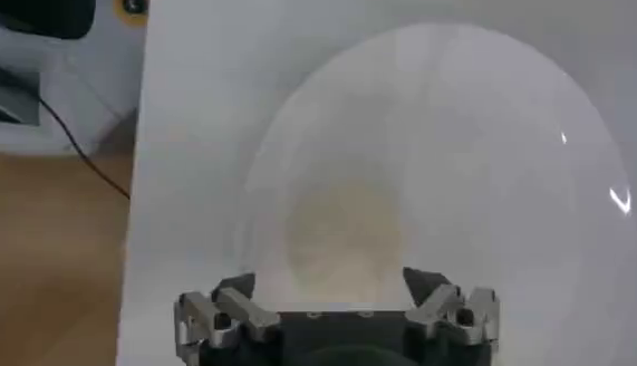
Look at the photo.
Can you measure the spot at (162, 240) to the spot at (572, 336)? (Unit: centimeters) 32.6 centimetres
Can you measure the spot at (152, 333) to the spot at (301, 254)? (Unit: centimeters) 11.3 centimetres
Can you measure the spot at (133, 364) to the spot at (305, 107)? (Unit: centimeters) 20.5 centimetres
Range to the spot at (133, 364)? (Unit: centimeters) 23.6 centimetres
Ranking the spot at (152, 333) and the spot at (600, 99) by distance from the camera, which comes out farther? The spot at (600, 99)
